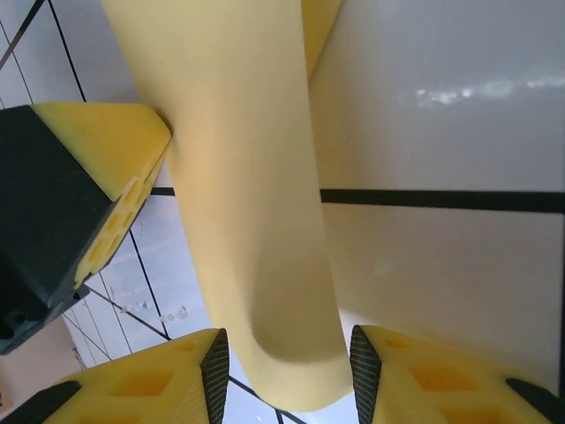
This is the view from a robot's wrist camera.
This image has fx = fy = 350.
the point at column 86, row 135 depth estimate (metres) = 0.104
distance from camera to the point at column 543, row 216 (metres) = 0.061
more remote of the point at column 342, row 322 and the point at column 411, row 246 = point at column 342, row 322
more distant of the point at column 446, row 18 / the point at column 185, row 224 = point at column 185, row 224
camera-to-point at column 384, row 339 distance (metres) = 0.079
